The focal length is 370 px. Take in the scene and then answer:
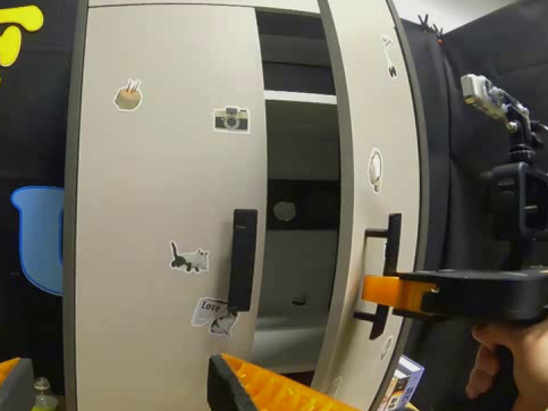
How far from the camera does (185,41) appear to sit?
46.9 centimetres

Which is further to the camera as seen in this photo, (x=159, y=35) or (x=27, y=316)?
(x=27, y=316)

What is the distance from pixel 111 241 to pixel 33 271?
522mm

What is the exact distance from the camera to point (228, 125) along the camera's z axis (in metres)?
0.482

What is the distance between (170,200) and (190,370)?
29.0 centimetres

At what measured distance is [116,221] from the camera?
1.446 feet

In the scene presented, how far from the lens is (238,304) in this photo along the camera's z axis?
1.500ft

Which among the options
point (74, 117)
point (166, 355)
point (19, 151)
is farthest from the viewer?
point (19, 151)

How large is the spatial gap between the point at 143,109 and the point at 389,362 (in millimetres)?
576

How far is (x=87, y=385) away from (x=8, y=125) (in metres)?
0.742

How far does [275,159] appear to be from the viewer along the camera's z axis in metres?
0.824

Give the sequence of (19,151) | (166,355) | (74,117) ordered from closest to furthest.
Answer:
(74,117) → (166,355) → (19,151)

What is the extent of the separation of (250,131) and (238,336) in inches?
12.86

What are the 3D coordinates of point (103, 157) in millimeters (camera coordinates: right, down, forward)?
(-220, -73, 434)

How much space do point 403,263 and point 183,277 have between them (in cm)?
30.6

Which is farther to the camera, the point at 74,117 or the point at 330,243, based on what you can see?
the point at 330,243

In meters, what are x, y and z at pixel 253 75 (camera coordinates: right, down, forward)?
(-0.017, -0.207, 0.494)

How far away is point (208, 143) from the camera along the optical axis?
47.4 centimetres

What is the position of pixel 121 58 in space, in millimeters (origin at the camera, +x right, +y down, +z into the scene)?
(-198, -239, 442)

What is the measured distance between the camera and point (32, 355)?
765 mm

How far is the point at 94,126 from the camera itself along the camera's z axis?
0.430 metres

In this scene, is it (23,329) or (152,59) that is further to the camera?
(23,329)

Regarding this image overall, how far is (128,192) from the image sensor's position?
445 mm
